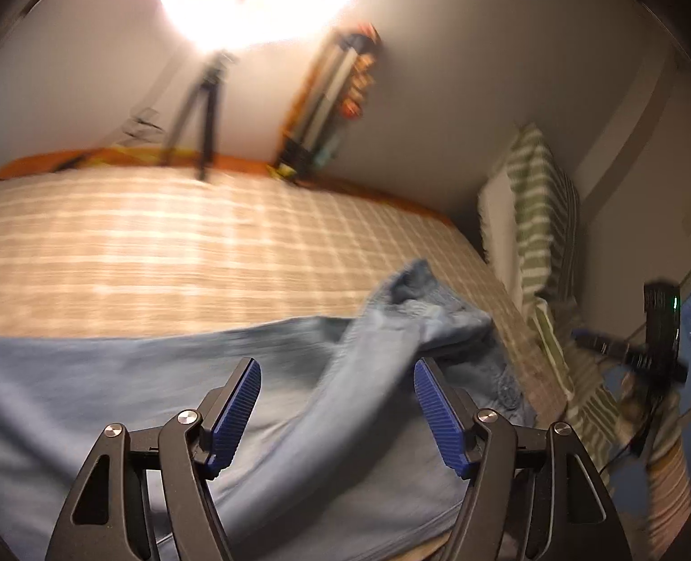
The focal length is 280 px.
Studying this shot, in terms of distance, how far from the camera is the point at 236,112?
0.384 meters

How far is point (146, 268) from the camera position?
22.3 centimetres

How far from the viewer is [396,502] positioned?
190 millimetres

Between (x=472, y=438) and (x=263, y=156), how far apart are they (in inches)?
20.47

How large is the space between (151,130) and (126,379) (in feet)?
1.220

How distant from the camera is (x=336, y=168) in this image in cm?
54.7

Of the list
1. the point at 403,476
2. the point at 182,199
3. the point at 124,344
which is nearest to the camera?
the point at 124,344

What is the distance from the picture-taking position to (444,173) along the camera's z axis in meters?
0.628

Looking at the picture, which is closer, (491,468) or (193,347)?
(491,468)

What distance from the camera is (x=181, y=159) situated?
1.212ft

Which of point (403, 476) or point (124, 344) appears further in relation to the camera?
point (403, 476)

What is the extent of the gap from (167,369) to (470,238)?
0.786 meters

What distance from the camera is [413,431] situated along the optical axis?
0.238 metres

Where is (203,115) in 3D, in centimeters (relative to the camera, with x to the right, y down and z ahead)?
(-22.7, -27.0, 35.5)

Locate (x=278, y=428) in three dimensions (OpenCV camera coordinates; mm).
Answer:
(-50, 111, 186)

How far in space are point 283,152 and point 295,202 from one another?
0.329 ft

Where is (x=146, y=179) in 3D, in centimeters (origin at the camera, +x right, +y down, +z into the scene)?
(-27.8, -14.7, 30.5)

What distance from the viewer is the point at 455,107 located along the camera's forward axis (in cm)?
48.8

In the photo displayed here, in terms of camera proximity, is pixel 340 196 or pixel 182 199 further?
pixel 340 196

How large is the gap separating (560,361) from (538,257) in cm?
26.6

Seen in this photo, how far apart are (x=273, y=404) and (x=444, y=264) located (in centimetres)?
43.5

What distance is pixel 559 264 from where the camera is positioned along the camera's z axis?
73.9 centimetres

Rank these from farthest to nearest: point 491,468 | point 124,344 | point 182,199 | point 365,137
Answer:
point 365,137 > point 182,199 > point 124,344 > point 491,468
